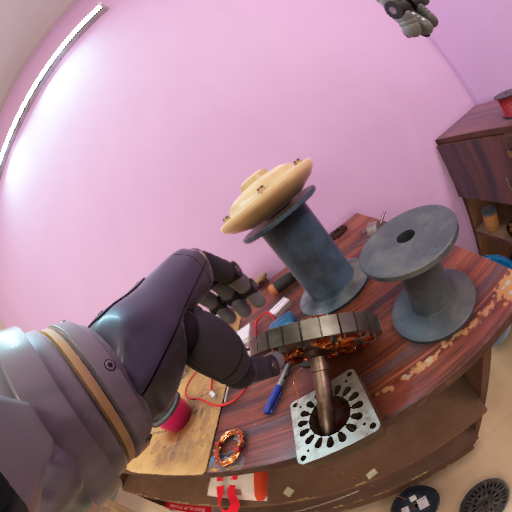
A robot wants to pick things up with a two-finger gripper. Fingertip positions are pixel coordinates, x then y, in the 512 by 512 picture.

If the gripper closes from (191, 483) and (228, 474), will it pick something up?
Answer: No

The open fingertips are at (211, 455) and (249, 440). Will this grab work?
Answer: Yes

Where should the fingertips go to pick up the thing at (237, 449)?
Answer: [[209, 449], [254, 444]]

